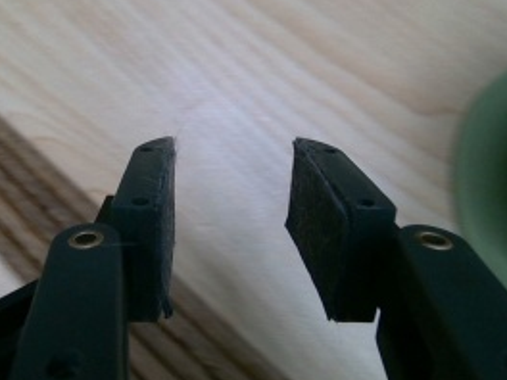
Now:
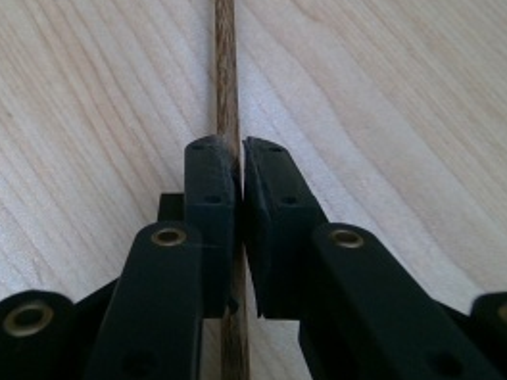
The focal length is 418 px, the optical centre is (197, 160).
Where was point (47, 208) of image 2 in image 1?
[55, 71]
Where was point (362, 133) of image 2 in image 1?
[259, 0]
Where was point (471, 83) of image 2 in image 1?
out of view
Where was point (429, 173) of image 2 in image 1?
[308, 16]
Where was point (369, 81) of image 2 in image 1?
out of view
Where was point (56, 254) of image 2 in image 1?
[67, 95]
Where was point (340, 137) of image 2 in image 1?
[245, 4]
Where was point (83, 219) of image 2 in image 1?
[81, 74]
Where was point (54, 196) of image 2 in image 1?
[59, 64]
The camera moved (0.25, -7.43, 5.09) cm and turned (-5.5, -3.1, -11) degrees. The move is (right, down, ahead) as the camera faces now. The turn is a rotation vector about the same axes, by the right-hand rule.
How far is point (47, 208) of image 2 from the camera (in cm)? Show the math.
In image 1: (55, 71)
Lens distortion: small
Corrected for the turn = (55, 71) rotated by (5.5, 3.1, 11) degrees = (100, 6)
Parallax in y = 6 − 208 = -202 px
Pixels from centre = 6 − 160 = -154 px
Depth = (focal length × move down − pixels from centre × move ahead) / parallax = (418 × (-7.43) − (-154) × 5.09) / (-202) = (-3105.74 − (-783.86)) / (-202) = -2321.88 / (-202) = 11.5 cm
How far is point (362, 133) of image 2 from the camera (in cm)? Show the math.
In image 1: (259, 0)
Lens distortion: small
Corrected for the turn = (259, 0) rotated by (5.5, 3.1, 11) degrees = (320, -32)
Parallax in y = -32 − 133 = -165 px
Pixels from centre = -32 − 160 = -192 px
Depth = (focal length × move down − pixels from centre × move ahead) / parallax = (418 × (-7.43) − (-192) × 5.09) / (-165) = (-3105.74 − (-977.28)) / (-165) = -2128.46 / (-165) = 12.9 cm
